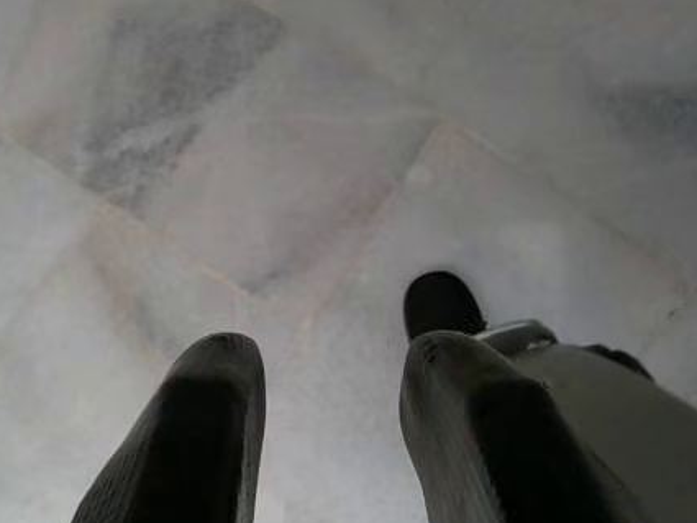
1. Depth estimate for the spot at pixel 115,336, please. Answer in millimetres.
689 mm
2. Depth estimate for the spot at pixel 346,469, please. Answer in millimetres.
659 mm
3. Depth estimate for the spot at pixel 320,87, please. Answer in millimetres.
678 mm
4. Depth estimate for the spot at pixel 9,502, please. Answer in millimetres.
697 mm
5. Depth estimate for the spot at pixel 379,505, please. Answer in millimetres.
655 mm
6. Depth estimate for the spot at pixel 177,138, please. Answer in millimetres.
690 mm
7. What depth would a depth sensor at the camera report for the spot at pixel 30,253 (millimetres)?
702 mm
